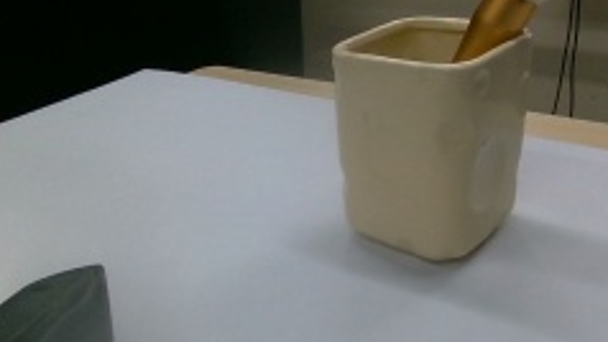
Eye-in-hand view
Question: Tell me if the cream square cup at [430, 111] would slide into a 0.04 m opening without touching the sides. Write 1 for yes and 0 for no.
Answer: 0

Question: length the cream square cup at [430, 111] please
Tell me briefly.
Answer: The estimated length of the cream square cup at [430, 111] is 0.136 m.

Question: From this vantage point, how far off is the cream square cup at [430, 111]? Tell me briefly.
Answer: In camera coordinates, the cream square cup at [430, 111] has a depth of 0.249 m.

